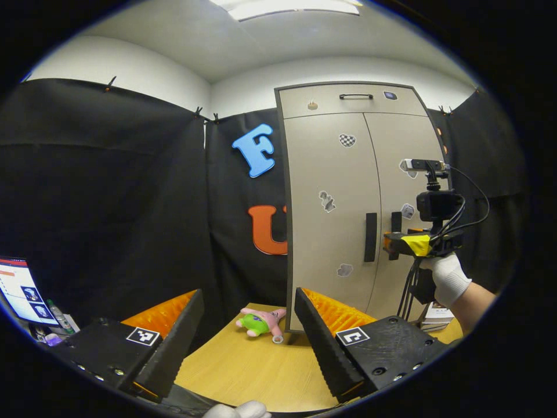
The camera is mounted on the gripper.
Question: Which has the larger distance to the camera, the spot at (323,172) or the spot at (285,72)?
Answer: the spot at (285,72)

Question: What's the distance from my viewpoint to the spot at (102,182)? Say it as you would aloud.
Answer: fifty-one centimetres

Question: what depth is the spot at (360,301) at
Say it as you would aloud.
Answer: forty-six centimetres

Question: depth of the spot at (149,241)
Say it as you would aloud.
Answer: seventy centimetres

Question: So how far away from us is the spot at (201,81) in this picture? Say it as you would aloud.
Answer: one hundred thirty-nine centimetres

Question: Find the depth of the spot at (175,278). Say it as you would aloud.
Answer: seventy-eight centimetres

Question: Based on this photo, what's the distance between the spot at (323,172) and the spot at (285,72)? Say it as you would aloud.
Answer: one hundred fifty-six centimetres

